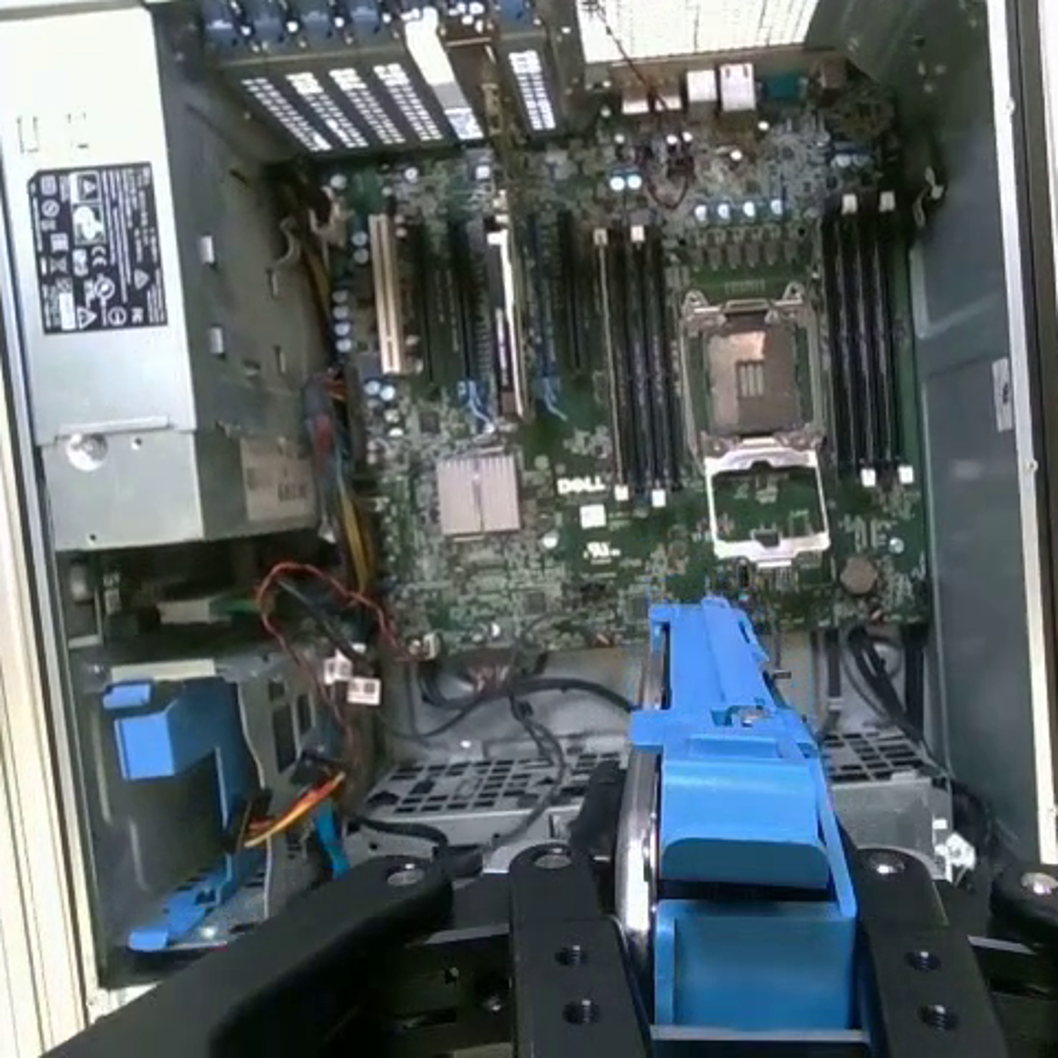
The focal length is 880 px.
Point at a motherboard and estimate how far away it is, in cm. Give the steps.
Position in the image: (624, 340)
Opposite edges: (356, 392), (910, 350)
Span in pixels = sqrt((910 - 356)**2 + (392 - 350)**2) = 556 px
Actual span ~ 31.1 cm
Depth = focal length * actual span / span in pixels = 880 * 31.1 / 556 = 49.2 cm
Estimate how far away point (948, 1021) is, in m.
0.083
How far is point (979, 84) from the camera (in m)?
0.364
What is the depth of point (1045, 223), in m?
0.353
